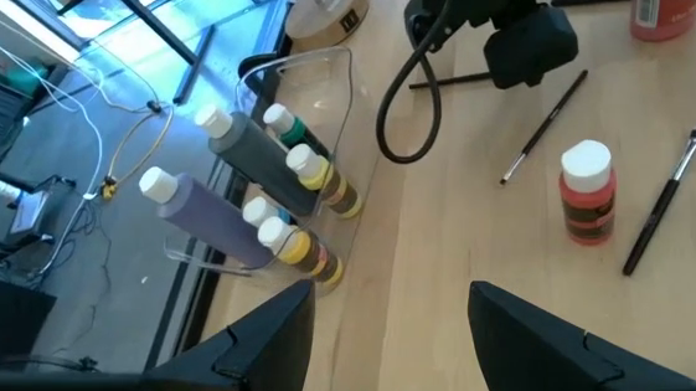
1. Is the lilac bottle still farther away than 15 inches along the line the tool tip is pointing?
No.
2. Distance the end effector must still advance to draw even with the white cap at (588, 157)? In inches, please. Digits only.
5.9
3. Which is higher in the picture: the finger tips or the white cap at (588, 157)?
The white cap at (588, 157).
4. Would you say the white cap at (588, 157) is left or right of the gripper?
right
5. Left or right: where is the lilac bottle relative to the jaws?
left
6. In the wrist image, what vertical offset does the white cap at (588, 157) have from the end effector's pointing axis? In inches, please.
0.5 up
